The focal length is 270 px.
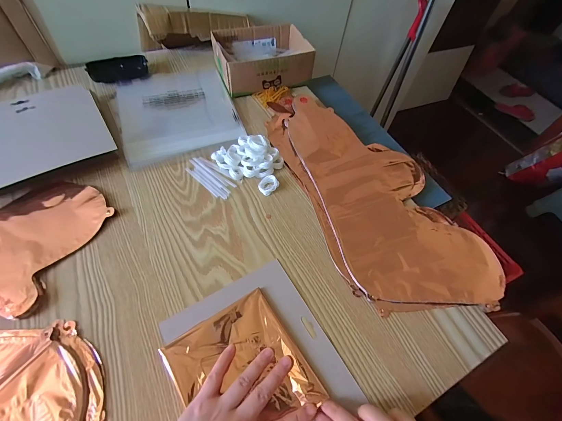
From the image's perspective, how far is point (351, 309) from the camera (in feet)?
1.14

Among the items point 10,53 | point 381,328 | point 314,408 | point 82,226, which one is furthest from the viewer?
point 10,53

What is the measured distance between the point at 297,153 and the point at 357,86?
685mm

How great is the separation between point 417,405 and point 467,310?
13.9 cm

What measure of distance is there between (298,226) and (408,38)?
899 mm

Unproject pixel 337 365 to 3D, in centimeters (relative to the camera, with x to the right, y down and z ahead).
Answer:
(6.5, 17.8, 31.4)

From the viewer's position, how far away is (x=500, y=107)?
2.12 m

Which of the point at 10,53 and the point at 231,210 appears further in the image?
the point at 10,53

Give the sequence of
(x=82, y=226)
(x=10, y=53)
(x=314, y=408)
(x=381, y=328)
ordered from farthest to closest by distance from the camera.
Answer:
1. (x=10, y=53)
2. (x=82, y=226)
3. (x=381, y=328)
4. (x=314, y=408)

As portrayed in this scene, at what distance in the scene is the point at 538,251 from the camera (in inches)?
57.10

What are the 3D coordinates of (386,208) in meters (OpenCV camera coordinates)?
(0.166, -0.002, 0.428)

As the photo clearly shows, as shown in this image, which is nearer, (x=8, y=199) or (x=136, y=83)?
(x=8, y=199)

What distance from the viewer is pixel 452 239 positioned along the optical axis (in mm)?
406

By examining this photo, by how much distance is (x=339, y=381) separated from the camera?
0.30 metres

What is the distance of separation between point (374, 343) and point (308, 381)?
0.297ft

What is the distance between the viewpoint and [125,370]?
29.8cm

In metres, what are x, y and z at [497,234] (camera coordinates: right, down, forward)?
(1.296, 0.142, 1.639)

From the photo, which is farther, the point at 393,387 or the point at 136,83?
the point at 136,83

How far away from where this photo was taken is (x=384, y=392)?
303mm

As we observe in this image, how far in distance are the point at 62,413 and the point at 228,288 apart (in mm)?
195

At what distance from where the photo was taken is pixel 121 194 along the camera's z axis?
1.376ft

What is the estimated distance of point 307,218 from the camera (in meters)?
0.42

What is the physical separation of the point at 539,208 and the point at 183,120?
5.935 ft
